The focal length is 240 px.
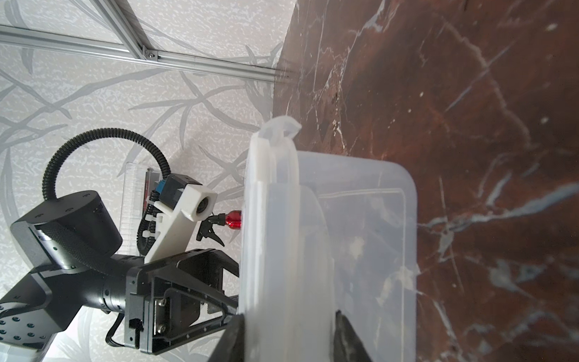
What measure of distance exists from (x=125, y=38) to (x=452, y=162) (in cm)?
76.6

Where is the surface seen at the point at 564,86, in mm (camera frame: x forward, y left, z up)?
(67, -76, 24)

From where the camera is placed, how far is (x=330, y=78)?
0.814 ft

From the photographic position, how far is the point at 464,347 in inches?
3.46

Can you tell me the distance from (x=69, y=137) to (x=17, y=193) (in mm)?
194

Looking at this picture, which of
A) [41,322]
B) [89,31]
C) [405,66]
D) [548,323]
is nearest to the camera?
[548,323]

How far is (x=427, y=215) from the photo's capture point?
0.362 ft

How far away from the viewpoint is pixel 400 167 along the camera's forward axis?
0.426 feet

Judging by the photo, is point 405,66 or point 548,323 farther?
point 405,66

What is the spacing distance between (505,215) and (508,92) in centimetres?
3.8

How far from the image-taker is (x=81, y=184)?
2.231 ft

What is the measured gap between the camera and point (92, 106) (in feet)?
2.274

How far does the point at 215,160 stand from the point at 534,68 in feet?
2.473

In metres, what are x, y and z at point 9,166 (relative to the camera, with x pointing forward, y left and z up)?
(0.647, 0.775, 0.038)

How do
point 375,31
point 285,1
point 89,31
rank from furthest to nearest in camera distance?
point 89,31 > point 285,1 > point 375,31

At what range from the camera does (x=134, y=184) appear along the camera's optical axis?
0.626 m

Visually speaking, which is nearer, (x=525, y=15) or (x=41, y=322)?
(x=525, y=15)

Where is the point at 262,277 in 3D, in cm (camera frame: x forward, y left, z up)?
(8.8, 1.0, -3.4)

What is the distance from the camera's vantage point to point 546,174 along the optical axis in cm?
6.9

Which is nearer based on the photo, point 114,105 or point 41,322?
point 41,322

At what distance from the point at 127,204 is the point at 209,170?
0.776ft

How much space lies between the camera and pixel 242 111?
0.780m

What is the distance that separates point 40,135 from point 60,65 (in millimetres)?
193
